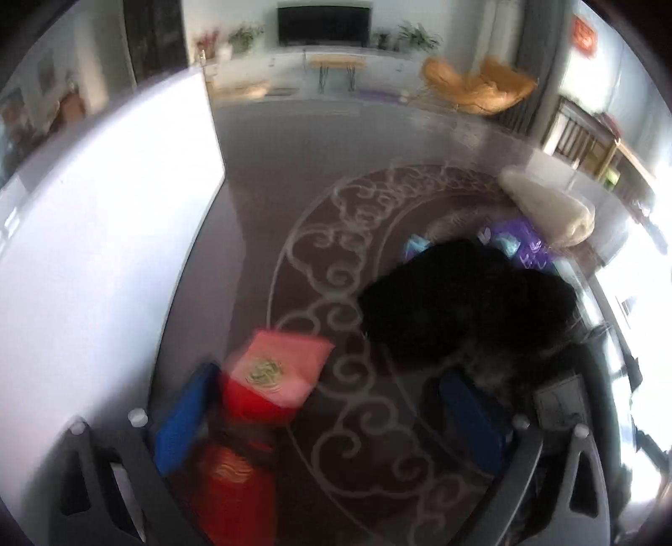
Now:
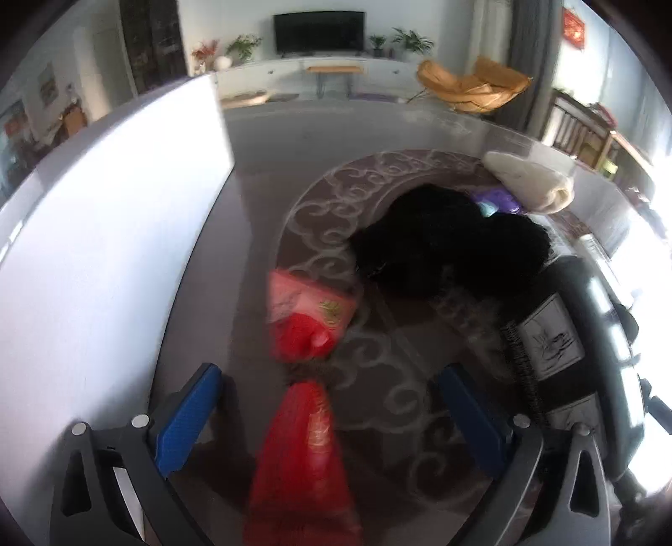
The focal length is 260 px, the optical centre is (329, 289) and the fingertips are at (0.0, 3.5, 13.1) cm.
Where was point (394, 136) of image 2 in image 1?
[402, 145]
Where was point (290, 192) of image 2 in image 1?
[289, 212]
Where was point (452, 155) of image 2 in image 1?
[466, 172]
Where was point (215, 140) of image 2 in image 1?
[207, 146]
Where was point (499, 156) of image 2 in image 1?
[516, 178]
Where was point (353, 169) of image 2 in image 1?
[361, 187]
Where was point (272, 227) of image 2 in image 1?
[269, 256]
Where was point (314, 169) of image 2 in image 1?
[316, 184]
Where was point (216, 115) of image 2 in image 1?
[208, 116]
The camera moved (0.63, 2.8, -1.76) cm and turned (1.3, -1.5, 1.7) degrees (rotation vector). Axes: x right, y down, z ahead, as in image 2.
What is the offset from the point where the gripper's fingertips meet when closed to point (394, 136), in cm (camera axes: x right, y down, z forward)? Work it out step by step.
Same point in image 1: (402, 145)
Lens distortion: too large to triangulate
Estimated depth ≈ 24.5 cm
Right of the camera ≈ 7.2 cm
Down from the camera ≈ -17.0 cm
From the fingertips = (right, down, depth) − fingertips = (7.2, -17.0, 24.5) − (0.0, 3.5, 13.1) = (7.2, -20.5, 11.4) cm
Between the fingers? no
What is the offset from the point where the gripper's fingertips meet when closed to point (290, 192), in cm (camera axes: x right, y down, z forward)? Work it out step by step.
Same point in image 1: (289, 212)
Lens distortion: too large to triangulate
Estimated depth ≈ 18.9 cm
Right of the camera ≈ -3.0 cm
Down from the camera ≈ -7.5 cm
From the fingertips = (right, down, depth) − fingertips = (-3.0, -7.5, 18.9) − (0.0, 3.5, 13.1) = (-3.0, -11.0, 5.8) cm
Between the fingers? no
